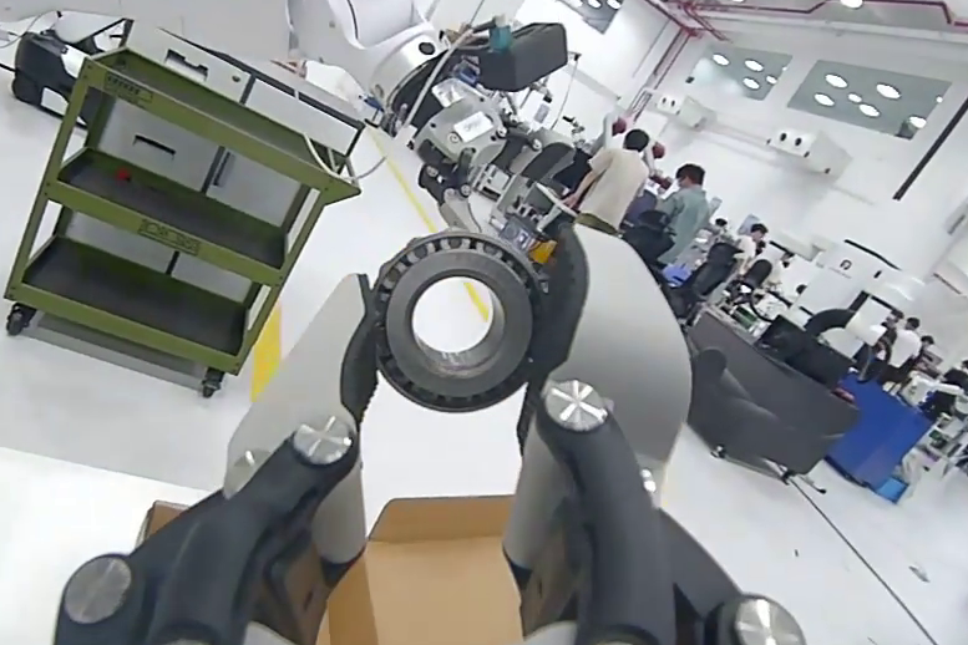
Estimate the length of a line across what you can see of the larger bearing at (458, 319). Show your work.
Actual size ≈ 3.7 cm
Endpoints: (458, 232), (458, 411)
Size in pixels = 411 - 232 = 179 px
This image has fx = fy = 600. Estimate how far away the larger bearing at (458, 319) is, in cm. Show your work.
Depth = focal length × actual size / size in pixels = 600 × 3.7 / 179 = 12.4 cm
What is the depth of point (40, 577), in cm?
50.7
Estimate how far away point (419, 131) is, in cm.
49.5
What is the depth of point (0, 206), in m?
1.963
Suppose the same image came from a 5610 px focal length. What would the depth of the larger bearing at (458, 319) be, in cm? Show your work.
Depth = focal length × actual size / size in pixels = 5610 × 3.7 / 179 = 116.0 cm
